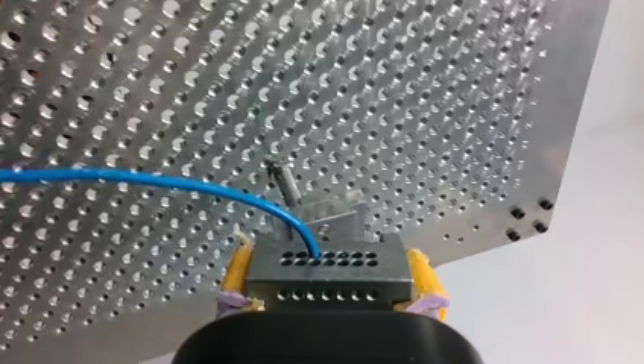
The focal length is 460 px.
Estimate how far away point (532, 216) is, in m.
0.44
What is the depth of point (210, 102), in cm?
28.0
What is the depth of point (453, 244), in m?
0.43
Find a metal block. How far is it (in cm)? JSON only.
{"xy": [359, 278], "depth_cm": 11.1}
